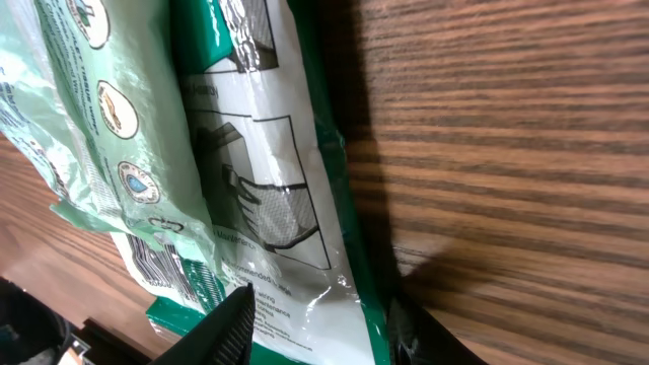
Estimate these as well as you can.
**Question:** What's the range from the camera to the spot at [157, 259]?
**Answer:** About 13.1 centimeters

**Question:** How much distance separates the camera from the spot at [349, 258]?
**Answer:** About 8.5 centimeters

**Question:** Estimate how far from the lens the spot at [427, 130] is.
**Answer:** About 6.7 centimeters

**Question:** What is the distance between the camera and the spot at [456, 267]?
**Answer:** About 8.0 centimeters

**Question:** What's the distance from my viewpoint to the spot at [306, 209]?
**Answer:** About 8.0 centimeters

